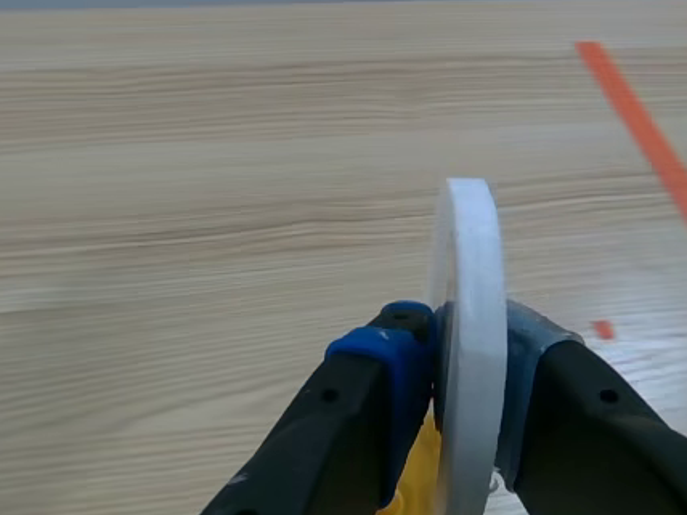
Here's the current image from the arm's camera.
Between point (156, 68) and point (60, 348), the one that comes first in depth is point (60, 348).
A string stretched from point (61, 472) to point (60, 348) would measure 5.5 cm.
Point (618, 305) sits 28.4 cm from the camera.
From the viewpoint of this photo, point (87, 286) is 29.0 cm away.
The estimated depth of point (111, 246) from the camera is 30.5 cm.
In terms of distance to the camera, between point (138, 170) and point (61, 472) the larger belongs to point (138, 170).
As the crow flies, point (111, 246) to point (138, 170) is 5.2 cm.
